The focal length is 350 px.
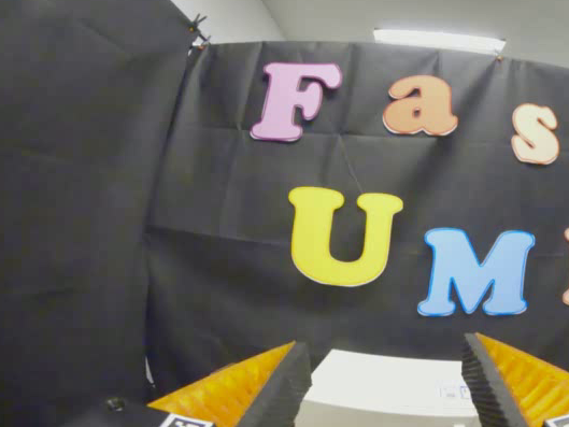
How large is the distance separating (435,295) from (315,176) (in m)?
0.58

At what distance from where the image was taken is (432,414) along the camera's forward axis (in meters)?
0.51

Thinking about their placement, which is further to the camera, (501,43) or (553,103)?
(501,43)

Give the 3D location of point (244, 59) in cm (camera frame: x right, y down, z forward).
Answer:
(-20.0, -69.8, 128.0)

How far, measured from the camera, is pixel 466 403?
21.06 inches

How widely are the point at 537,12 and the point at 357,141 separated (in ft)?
7.71

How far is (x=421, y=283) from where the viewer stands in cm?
99.3

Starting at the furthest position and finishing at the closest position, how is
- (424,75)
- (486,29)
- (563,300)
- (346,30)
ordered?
(346,30) → (486,29) → (424,75) → (563,300)

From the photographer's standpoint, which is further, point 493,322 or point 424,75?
point 424,75

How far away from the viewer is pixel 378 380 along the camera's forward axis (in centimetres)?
69.8

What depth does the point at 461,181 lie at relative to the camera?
3.312ft

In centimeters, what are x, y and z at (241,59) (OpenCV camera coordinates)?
(-21.5, -70.1, 128.5)

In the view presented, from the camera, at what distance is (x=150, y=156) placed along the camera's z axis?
1147 millimetres

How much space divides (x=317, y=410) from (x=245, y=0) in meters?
3.18

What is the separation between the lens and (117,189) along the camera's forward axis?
102.9 centimetres

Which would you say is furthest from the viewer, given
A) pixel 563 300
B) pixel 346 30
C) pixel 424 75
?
pixel 346 30

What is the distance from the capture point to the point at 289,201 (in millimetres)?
1105

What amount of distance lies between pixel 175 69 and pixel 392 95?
2.820 feet

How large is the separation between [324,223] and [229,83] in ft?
2.39

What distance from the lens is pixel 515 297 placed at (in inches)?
35.46

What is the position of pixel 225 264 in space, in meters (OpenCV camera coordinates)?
(-0.200, 0.187, 1.109)

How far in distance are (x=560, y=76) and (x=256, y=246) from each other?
4.653 ft

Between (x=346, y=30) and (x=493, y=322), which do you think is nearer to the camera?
(x=493, y=322)
